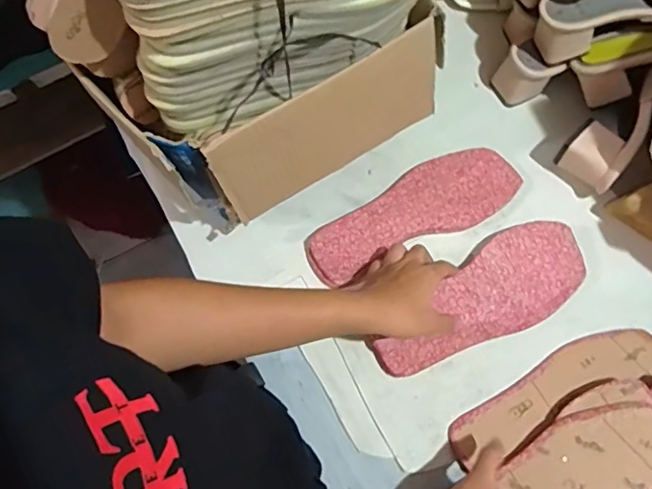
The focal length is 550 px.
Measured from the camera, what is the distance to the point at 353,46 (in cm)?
45.7

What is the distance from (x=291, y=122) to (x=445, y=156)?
0.23m

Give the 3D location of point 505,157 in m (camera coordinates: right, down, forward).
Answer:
(0.210, -0.102, 0.644)

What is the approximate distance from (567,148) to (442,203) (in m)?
0.14

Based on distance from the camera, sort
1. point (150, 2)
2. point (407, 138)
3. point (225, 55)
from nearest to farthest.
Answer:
1. point (150, 2)
2. point (225, 55)
3. point (407, 138)

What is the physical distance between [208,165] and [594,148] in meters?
0.40

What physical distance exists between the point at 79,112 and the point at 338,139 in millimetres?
861

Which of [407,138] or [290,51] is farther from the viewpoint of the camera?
[407,138]

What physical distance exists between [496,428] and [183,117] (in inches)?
16.33

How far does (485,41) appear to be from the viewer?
0.69m

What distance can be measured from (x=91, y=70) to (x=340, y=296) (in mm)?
278

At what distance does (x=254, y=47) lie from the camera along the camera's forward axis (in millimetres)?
416

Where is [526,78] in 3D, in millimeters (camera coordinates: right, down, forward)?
(226, -187, 621)

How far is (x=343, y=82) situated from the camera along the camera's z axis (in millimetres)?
467

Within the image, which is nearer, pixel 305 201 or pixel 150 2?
pixel 150 2

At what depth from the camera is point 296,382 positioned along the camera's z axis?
1.835ft

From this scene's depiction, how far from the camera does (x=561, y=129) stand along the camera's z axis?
0.65m

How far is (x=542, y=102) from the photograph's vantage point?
66.1cm

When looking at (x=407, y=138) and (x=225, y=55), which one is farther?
(x=407, y=138)

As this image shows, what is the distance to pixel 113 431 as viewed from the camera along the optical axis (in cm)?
21.1

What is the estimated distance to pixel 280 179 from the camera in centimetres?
53.3

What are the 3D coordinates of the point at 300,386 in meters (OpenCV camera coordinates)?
(-0.025, 0.144, 0.559)

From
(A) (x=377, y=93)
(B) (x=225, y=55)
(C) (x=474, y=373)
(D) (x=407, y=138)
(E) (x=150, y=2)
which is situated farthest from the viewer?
(D) (x=407, y=138)
